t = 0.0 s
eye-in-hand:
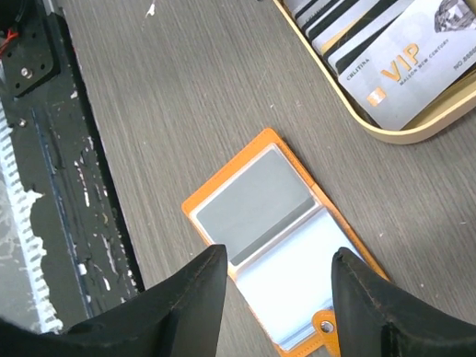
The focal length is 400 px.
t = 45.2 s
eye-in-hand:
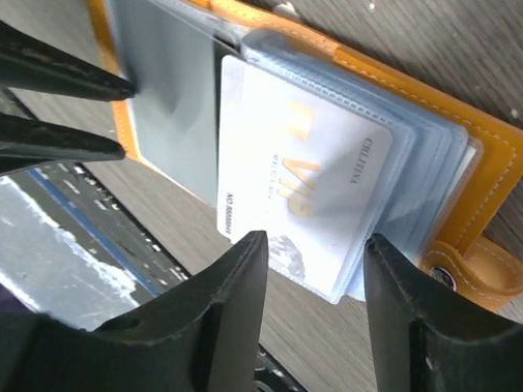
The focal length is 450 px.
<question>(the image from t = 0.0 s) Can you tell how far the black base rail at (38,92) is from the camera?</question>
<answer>42.5 centimeters.</answer>
